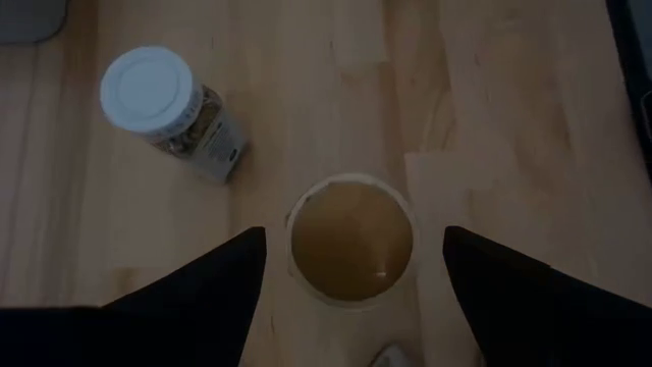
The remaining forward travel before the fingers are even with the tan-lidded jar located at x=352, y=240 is 2.6 cm.
